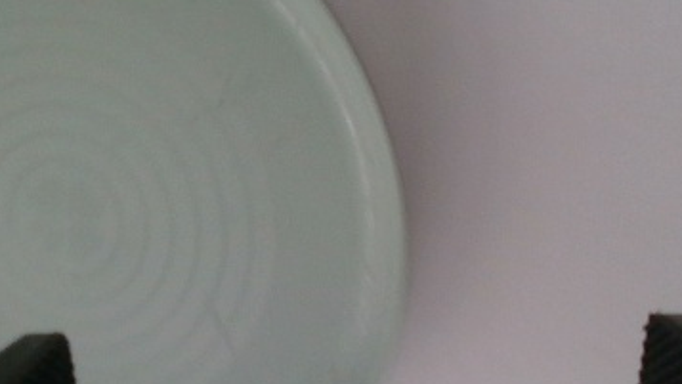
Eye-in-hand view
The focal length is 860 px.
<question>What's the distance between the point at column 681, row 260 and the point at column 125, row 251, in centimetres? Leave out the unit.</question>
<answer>12.8</answer>
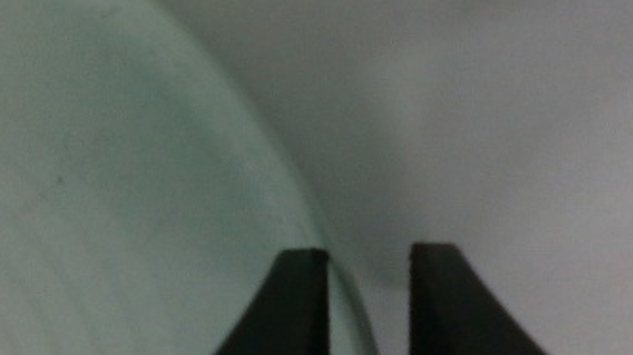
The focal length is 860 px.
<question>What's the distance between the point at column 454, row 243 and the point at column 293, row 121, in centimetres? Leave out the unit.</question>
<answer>2.8</answer>
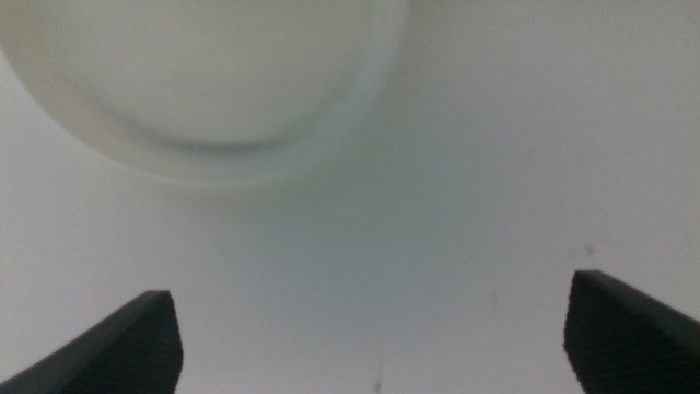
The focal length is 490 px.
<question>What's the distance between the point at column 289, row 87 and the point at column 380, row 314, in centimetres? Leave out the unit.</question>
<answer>12.2</answer>
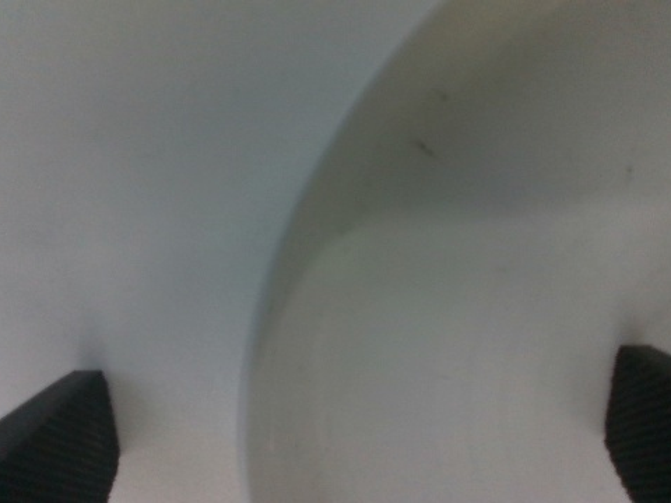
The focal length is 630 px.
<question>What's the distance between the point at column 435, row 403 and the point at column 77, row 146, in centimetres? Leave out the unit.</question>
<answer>7.9</answer>
